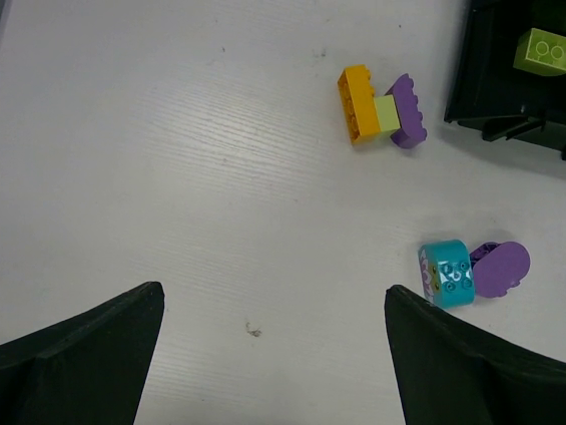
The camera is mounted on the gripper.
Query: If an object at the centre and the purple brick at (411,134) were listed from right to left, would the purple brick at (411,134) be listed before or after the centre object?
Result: Before
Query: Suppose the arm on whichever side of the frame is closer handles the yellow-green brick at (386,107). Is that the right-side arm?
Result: Yes
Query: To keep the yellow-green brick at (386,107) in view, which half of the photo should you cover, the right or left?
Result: Left
